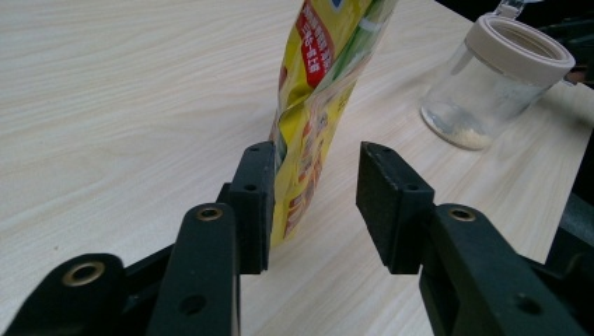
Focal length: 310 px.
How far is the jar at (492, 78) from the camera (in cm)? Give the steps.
Actual size ≈ 7.7 cm
Opposite edges: (461, 43), (522, 111)
Apparent size = √((522 - 461)² + (111 - 43)²) = 91 px
Distance from the camera = focal length · actual size / apparent size = 310 · 7.7 / 91 = 26.2 cm
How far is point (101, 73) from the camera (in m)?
0.234
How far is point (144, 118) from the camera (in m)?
0.217
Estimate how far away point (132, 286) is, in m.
0.063
